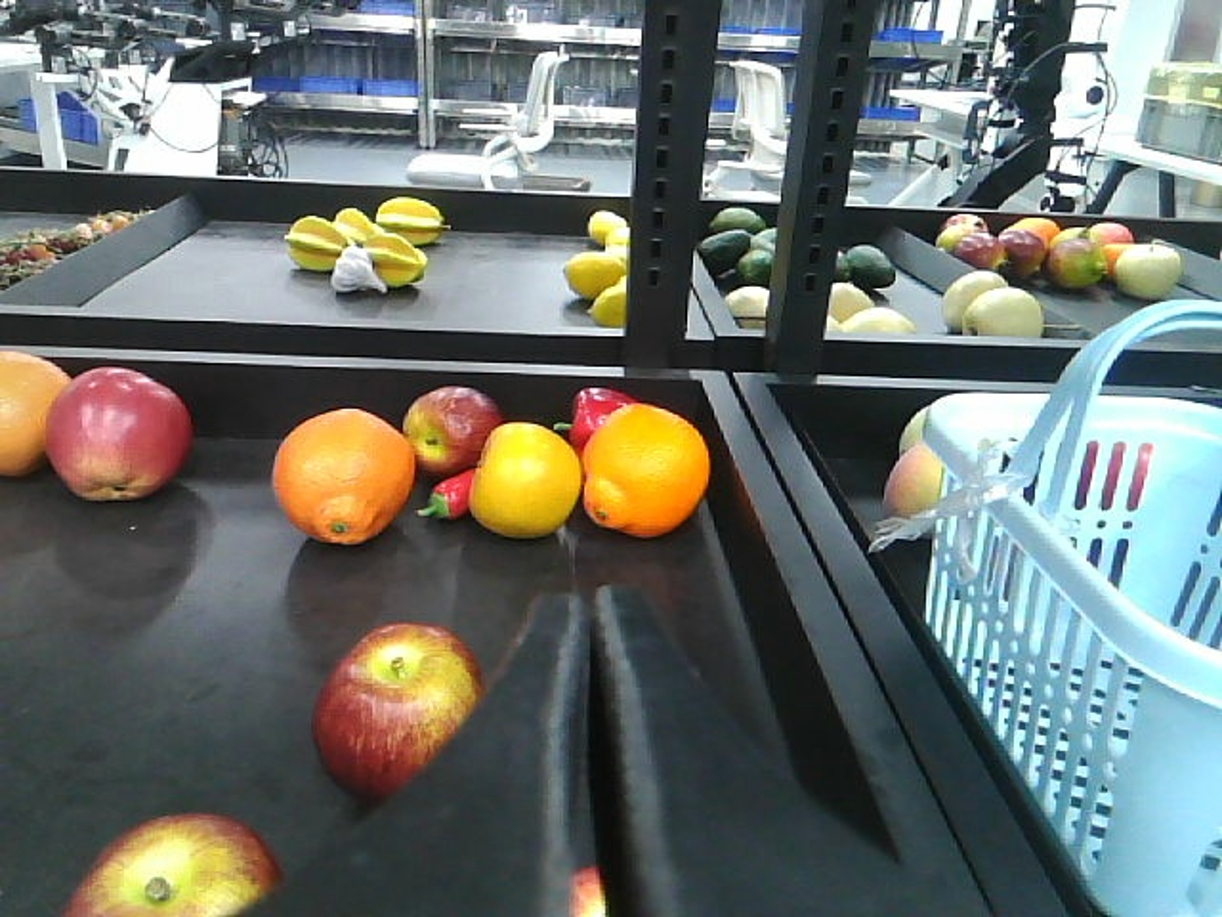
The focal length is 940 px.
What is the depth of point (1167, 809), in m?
0.369
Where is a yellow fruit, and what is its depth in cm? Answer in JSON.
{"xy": [527, 472], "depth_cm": 64.2}
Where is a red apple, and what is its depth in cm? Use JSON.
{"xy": [193, 864], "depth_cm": 32.1}
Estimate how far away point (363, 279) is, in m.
1.209
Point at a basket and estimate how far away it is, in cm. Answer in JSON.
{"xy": [1075, 597], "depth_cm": 38.3}
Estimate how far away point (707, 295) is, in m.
1.012
